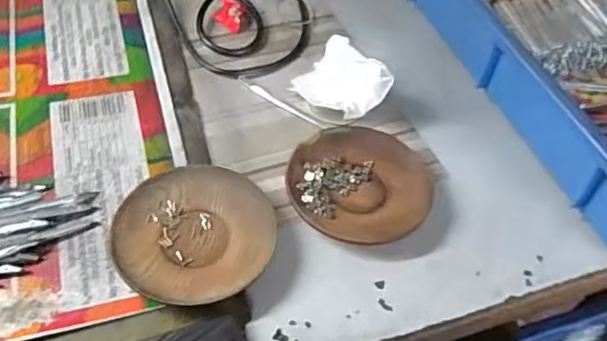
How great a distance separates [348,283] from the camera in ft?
1.363

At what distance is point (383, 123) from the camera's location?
514 mm

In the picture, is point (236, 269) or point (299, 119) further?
point (299, 119)

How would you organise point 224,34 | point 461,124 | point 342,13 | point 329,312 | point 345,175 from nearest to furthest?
point 329,312
point 345,175
point 461,124
point 224,34
point 342,13

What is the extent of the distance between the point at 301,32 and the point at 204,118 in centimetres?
16.0

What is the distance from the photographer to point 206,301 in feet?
1.261

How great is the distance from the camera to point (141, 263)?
15.52 inches

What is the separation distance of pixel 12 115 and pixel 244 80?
0.668 ft

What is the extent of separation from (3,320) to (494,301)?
0.339 meters

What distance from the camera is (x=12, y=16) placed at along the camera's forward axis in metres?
0.567

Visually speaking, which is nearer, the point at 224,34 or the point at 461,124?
the point at 461,124

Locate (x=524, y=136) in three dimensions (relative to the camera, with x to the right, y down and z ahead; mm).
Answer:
(197, -30, 508)

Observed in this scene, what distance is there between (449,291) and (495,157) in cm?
14.1

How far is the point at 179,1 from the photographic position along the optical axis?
60.1 cm

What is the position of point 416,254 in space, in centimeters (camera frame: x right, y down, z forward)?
(8.6, 6.4, 43.8)

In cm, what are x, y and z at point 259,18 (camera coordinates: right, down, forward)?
(-4.6, -16.0, 59.9)

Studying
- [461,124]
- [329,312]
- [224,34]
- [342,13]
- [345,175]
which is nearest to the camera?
[329,312]

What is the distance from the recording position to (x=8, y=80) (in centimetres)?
51.1

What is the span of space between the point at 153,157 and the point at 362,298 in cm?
20.5

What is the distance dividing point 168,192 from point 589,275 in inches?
12.98

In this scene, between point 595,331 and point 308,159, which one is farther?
point 595,331

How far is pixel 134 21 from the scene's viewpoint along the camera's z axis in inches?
22.77

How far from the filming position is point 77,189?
44.1 cm
